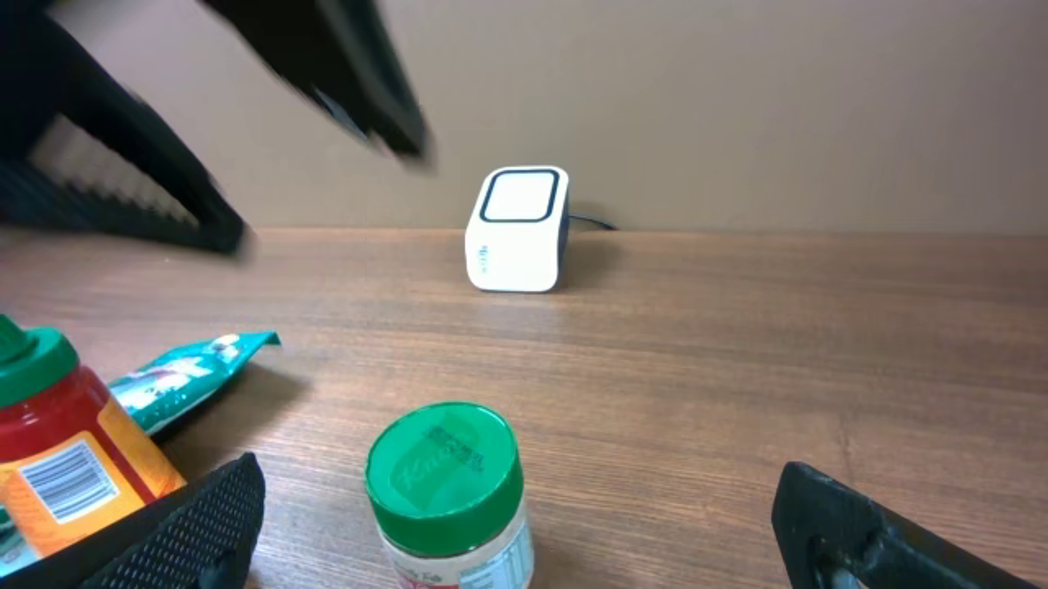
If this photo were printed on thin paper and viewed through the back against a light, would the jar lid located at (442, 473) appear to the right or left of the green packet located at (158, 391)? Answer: left
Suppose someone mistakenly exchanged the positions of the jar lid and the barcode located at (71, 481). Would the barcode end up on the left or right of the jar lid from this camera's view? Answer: right
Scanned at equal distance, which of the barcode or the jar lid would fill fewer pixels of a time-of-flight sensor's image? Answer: the barcode
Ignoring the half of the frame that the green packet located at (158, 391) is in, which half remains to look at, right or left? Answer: right
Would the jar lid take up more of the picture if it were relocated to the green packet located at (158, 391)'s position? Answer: no
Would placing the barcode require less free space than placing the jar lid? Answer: yes
